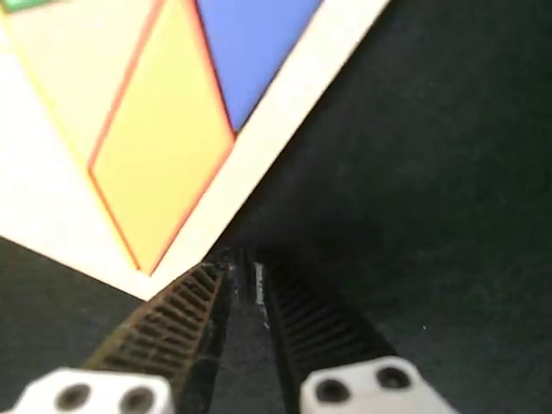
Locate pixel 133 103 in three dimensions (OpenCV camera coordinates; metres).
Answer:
(-0.033, -0.023, 0.094)

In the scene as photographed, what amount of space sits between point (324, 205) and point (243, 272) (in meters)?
0.033

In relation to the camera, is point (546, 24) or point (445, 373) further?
point (445, 373)

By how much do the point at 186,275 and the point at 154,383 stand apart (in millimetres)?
39

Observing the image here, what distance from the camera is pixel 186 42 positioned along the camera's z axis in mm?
86

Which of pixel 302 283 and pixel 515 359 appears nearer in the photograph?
pixel 302 283

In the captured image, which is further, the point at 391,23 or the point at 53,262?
the point at 53,262

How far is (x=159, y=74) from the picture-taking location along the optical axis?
90 mm

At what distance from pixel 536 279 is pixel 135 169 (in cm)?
11.8

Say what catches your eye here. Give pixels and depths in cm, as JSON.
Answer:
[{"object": "tray", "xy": [289, 95], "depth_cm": 9.0}, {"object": "desk", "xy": [431, 172], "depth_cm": 9.8}]

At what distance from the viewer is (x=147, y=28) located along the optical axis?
3.33 inches

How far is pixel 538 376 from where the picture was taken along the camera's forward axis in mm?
138

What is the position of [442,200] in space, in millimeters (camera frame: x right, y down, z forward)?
(45, 0, 102)

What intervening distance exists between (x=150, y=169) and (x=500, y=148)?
0.087 m

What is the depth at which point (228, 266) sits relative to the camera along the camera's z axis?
0.380 ft

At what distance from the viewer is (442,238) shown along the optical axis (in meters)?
0.110

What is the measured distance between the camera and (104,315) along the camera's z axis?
0.438 feet

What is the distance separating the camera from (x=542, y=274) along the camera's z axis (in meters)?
0.113
